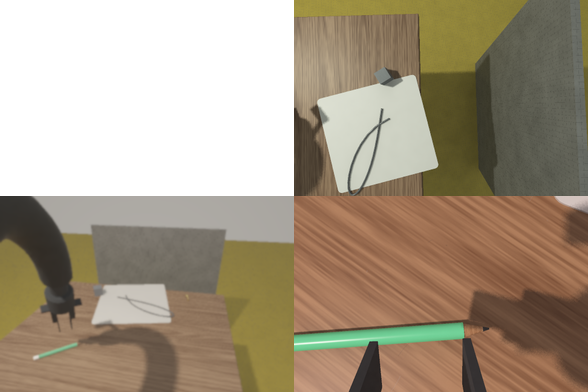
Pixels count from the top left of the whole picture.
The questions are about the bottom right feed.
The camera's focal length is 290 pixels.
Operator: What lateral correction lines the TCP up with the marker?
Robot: left: 34 mm
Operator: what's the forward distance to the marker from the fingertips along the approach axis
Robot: 78 mm
